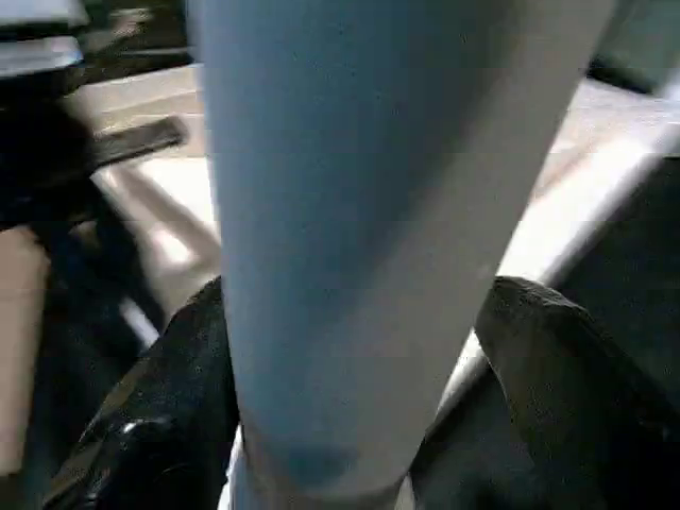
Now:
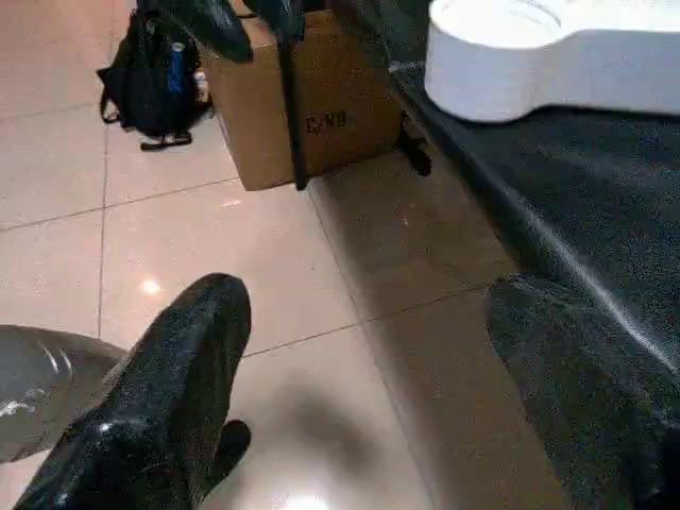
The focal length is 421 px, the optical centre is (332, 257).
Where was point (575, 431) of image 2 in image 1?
on the gripper
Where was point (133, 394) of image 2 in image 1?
on the gripper
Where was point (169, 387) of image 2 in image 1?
on the gripper
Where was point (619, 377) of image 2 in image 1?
on the gripper
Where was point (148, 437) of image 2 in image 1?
on the gripper
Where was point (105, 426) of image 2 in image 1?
on the gripper
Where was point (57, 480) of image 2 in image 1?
on the gripper
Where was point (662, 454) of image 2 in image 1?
on the gripper
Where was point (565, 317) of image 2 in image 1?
on the gripper
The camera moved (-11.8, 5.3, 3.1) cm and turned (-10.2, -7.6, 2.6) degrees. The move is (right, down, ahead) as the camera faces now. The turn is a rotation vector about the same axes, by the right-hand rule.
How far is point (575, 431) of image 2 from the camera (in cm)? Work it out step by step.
In image 1: it moves with the camera, so can't triangulate
Depth by eye ≈ 7.1 cm
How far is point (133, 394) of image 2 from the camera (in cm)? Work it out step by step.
In image 1: it moves with the camera, so can't triangulate
Depth by eye ≈ 6.0 cm
